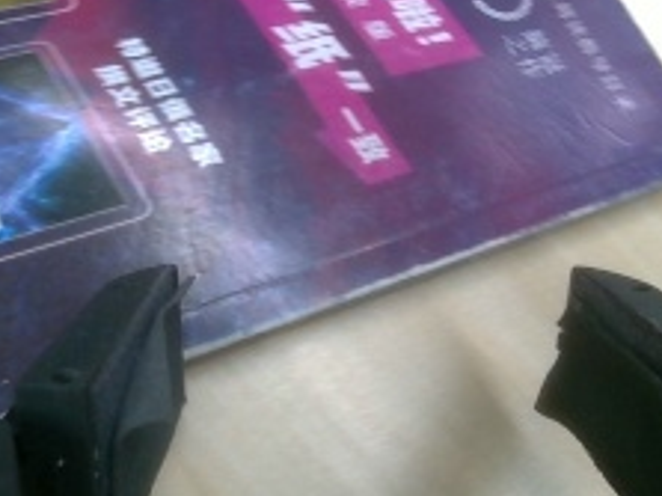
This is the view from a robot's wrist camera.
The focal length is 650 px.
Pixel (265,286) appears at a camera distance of 11 cm.
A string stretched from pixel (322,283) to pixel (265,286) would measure 1 cm.
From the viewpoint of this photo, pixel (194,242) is 11 cm away.
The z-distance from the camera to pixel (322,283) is 11 cm.
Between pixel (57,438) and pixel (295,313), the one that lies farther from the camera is pixel (295,313).
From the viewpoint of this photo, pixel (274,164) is 12 cm away.
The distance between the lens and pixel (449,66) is 14 cm.
